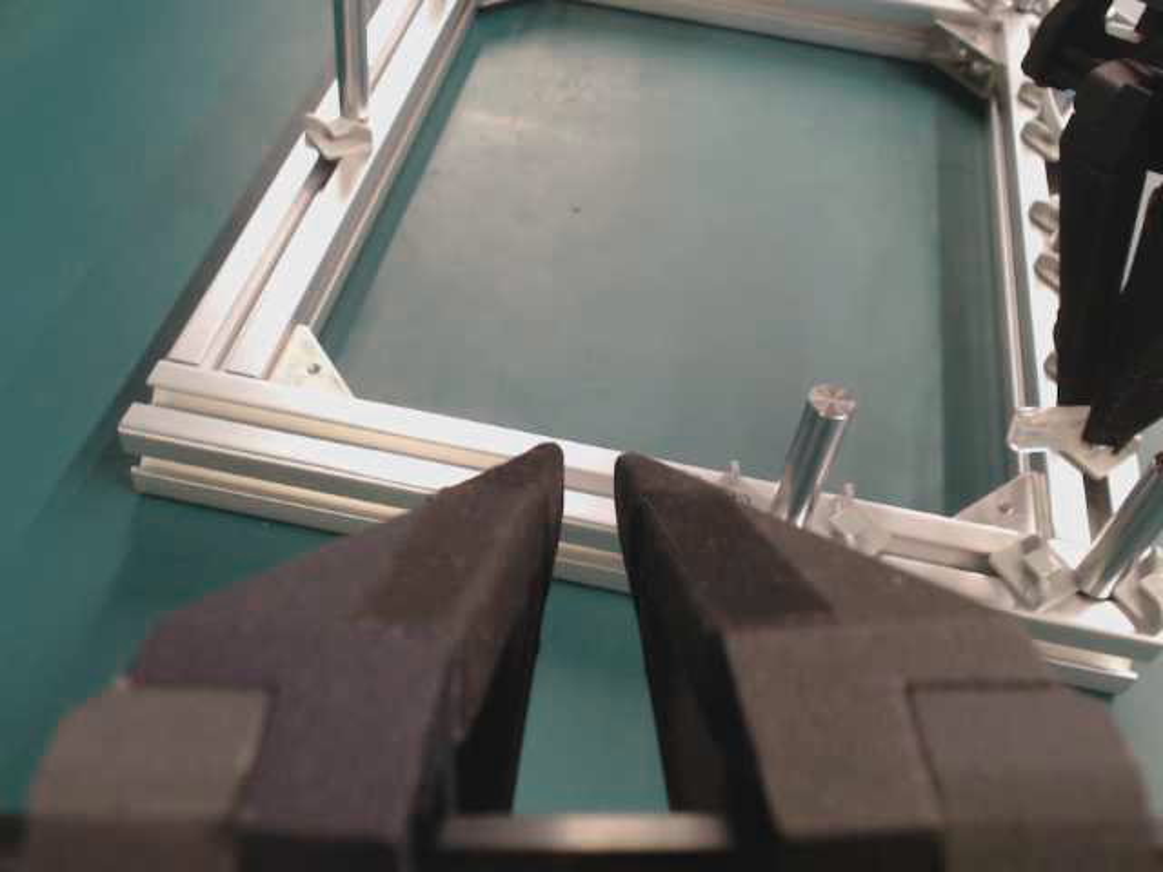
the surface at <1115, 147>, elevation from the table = 15.1 cm
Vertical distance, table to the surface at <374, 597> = 22.9 cm
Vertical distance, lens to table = 29.5 cm
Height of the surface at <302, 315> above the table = 1.8 cm
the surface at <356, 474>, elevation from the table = 2.2 cm
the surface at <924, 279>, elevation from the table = 0.0 cm
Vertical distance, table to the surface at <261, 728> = 23.8 cm
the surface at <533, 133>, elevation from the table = 0.0 cm
